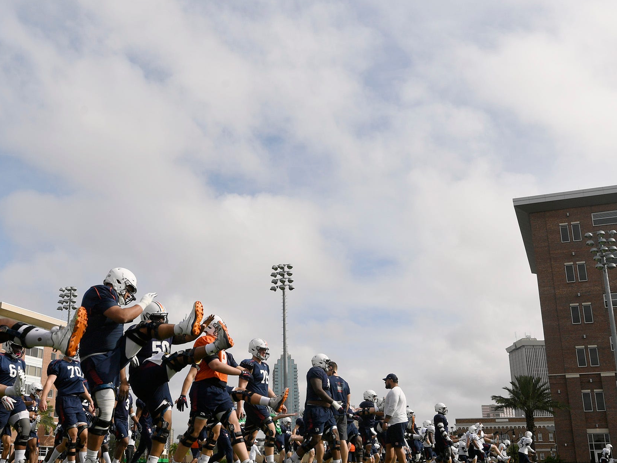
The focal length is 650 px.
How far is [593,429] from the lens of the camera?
53.3 meters

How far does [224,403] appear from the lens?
9403 millimetres

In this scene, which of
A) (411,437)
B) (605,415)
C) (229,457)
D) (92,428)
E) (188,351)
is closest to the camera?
(92,428)

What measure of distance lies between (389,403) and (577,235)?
169 ft

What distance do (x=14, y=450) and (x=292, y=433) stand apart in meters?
8.70

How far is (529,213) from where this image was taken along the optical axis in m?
62.4

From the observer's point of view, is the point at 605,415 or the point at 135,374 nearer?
the point at 135,374

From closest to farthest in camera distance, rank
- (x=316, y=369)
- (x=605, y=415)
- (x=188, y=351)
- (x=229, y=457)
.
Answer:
(x=188, y=351) → (x=316, y=369) → (x=229, y=457) → (x=605, y=415)

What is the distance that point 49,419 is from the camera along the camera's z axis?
5872 centimetres

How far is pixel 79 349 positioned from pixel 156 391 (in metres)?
1.72

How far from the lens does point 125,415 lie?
12280 millimetres

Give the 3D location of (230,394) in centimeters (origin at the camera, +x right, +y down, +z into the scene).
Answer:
(-120, 250, 982)

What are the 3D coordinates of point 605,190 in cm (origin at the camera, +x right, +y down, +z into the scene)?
(2567, -360, 5936)

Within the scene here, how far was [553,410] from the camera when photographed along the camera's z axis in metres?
54.6

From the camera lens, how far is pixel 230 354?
446 inches

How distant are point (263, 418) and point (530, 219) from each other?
2167 inches

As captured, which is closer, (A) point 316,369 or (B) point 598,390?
(A) point 316,369

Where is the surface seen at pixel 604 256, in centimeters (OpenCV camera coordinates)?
(1772, 150, 4108)

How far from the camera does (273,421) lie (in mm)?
13477

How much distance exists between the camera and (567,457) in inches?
2089

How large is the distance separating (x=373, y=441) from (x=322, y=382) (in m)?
9.91

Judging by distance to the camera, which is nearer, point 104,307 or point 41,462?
point 104,307

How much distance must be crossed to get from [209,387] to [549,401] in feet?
168
